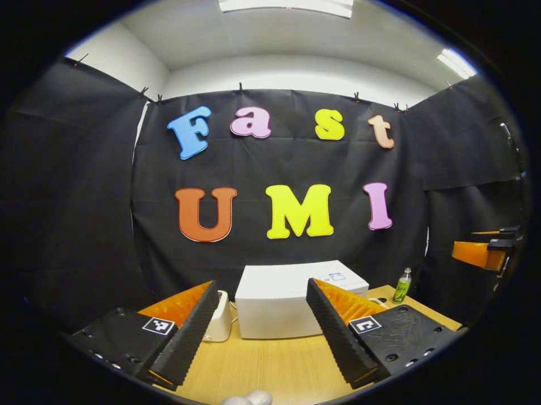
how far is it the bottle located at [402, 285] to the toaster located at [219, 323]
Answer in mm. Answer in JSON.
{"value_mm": 689}
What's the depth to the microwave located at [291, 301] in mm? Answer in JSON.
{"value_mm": 406}
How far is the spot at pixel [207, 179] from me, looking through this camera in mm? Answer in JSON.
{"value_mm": 812}
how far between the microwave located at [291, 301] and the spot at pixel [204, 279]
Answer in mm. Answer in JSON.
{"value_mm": 529}
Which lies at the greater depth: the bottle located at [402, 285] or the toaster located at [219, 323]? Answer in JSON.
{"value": "bottle"}
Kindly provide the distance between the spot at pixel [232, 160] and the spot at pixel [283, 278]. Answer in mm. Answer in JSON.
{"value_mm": 635}
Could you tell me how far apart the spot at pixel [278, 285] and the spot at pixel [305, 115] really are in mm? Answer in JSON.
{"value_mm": 930}
